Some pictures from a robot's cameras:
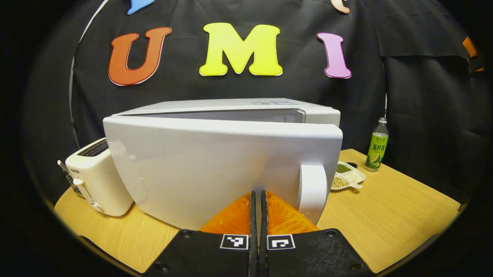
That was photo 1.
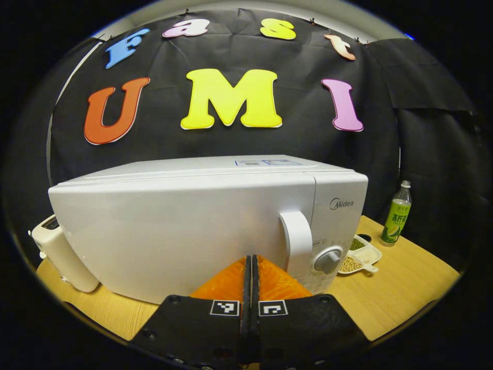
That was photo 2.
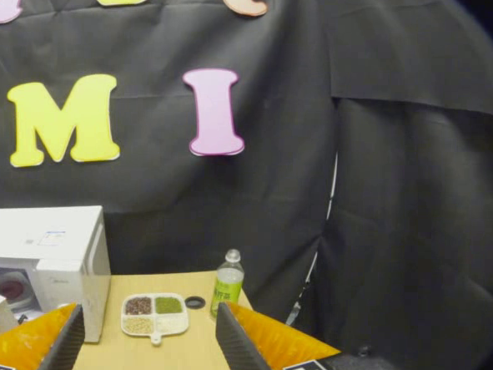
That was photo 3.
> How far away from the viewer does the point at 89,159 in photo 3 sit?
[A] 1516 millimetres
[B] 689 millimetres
[B]
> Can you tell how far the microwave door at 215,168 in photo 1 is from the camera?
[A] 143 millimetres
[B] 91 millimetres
[A]
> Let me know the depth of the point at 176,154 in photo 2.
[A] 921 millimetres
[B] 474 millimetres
[B]
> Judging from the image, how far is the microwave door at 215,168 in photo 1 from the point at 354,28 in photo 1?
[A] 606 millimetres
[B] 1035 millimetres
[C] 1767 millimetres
[B]
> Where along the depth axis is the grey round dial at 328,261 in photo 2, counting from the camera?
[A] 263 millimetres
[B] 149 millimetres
[B]
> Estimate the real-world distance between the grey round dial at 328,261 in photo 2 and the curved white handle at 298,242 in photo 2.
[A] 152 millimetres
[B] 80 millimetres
[B]
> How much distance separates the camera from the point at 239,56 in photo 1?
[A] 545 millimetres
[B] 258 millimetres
[A]
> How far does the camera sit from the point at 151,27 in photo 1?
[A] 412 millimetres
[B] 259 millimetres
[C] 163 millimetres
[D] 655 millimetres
[A]
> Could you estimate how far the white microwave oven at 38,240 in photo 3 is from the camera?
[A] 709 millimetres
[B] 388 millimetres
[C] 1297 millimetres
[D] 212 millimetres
[B]
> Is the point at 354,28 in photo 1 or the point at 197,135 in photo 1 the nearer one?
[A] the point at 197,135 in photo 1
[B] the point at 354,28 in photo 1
[A]
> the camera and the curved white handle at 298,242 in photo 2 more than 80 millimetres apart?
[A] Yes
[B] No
[A]
